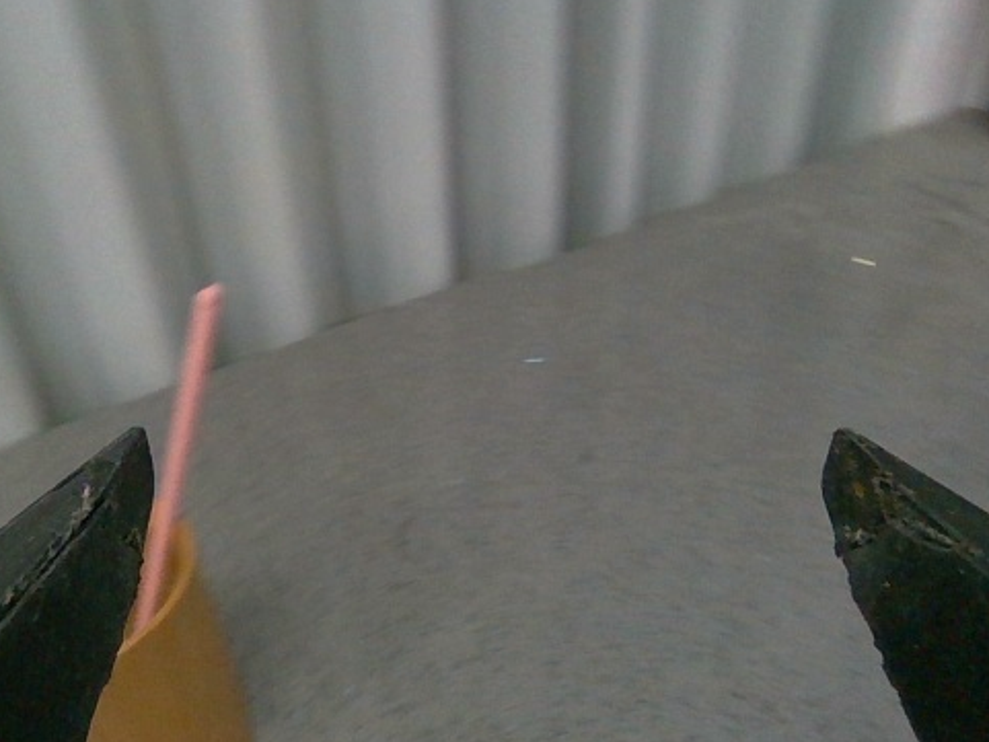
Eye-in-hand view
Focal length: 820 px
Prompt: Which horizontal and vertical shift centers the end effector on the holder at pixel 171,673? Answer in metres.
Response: 0.094 meters to the left and 0.211 meters down

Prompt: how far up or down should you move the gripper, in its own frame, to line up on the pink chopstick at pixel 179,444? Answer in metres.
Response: 0.138 meters down

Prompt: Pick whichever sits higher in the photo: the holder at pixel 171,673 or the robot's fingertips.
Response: the robot's fingertips

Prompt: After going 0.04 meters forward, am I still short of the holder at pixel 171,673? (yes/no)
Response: yes

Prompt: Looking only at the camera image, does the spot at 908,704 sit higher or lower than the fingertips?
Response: lower

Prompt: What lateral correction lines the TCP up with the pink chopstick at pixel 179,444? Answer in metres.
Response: 0.090 meters to the left

